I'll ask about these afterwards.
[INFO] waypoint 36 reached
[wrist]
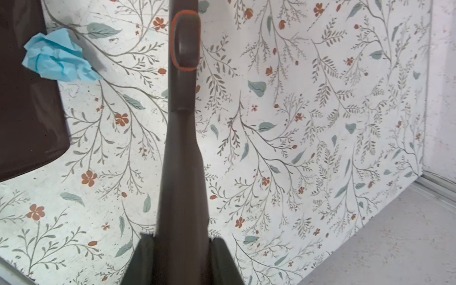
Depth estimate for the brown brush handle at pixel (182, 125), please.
Approximately 13.5 cm.

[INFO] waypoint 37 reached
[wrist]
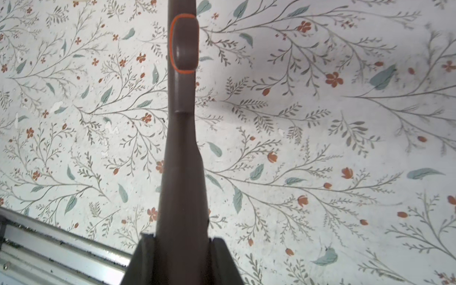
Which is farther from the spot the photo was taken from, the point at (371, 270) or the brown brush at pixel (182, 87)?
The point at (371, 270).

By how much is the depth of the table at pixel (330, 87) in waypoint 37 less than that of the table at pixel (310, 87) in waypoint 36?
6.4 cm.

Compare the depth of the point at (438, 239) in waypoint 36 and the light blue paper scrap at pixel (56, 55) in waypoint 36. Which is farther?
The point at (438, 239) in waypoint 36.

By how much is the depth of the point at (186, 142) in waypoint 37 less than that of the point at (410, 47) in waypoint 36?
35.5 cm.

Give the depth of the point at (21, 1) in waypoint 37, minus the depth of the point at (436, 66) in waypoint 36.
-10.9 cm.

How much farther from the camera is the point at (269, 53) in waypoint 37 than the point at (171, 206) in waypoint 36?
24.9 cm.

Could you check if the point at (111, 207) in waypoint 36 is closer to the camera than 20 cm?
Nope.

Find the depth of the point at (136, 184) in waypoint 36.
Approximately 29.9 cm.

